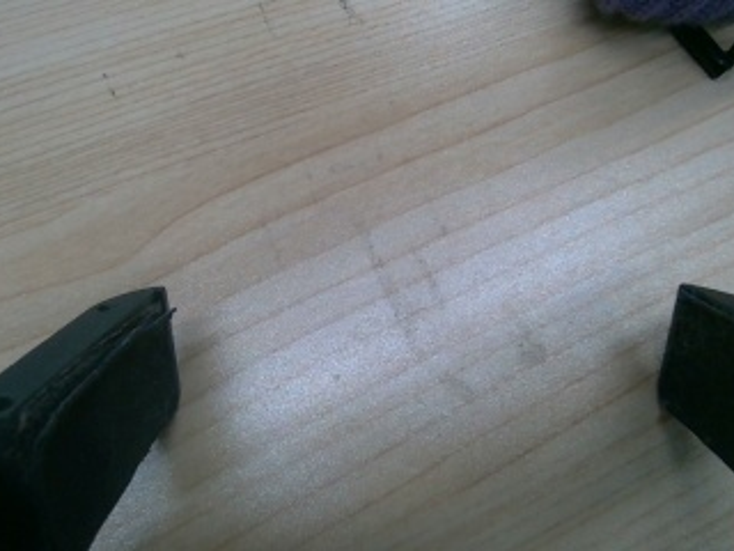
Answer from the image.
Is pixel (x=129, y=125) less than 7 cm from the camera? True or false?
False

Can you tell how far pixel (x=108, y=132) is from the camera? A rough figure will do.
12 cm

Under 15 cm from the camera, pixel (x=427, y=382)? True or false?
True

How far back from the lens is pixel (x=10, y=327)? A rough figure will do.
10 cm

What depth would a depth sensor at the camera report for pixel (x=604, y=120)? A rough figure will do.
12 cm

